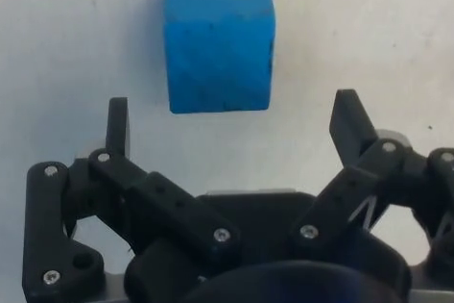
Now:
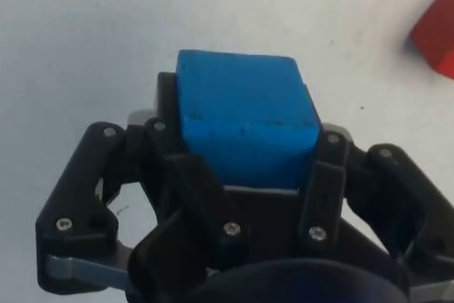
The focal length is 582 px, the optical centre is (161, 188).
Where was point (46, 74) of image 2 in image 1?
[38, 96]
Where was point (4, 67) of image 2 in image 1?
out of view
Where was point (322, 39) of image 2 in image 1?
[380, 43]
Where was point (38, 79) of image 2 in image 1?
[29, 102]
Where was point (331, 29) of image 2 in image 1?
[393, 30]
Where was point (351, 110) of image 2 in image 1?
[416, 129]
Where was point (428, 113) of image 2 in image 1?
out of view
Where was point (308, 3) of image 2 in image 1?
out of view
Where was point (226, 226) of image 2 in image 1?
moved
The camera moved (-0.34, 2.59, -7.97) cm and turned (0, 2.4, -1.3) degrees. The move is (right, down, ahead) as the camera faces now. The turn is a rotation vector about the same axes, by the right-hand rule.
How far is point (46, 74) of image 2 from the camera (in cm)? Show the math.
Match in image 1: (38, 96)
Lens distortion: small
With the camera's turn undone = (38, 96) rotated by (0, -2.4, 1.3) degrees = (14, 92)
Disparity in x = 14 - 46 = -32 px
Pixels from centre = 14 - 161 = -147 px
Depth = (focal length * move right - pixels from centre * move ahead) / disparity = (582 * (-0.34) - (-147) * (-7.97)) / (-32) = (-197.88 - 1171.59) / (-32) = -1369.47 / (-32) = 42.8 cm
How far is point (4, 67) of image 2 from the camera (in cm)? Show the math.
Match in image 1: out of view, so can't triangulate
Estimated depth ~ 42.0 cm
